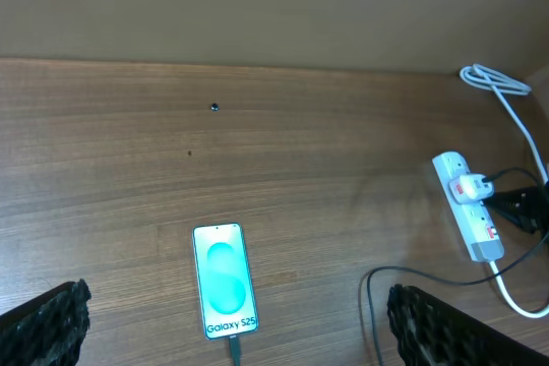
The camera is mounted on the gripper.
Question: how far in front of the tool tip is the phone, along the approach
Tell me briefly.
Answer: Something like 9.9 inches.

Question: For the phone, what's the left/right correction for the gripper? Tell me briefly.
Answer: 0.9 inches left, roughly.

